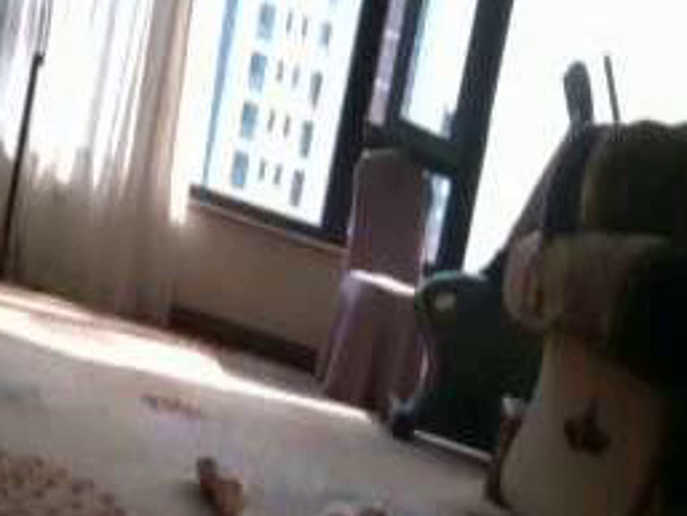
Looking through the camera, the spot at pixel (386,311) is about 146.5 in away.
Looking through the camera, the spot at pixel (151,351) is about 132.1 in away.
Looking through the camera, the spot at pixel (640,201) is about 90.0 in away.
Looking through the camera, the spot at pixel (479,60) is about 173.4 in away.
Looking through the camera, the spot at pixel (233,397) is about 120.3 in away.
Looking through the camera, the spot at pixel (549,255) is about 85.7 in away.
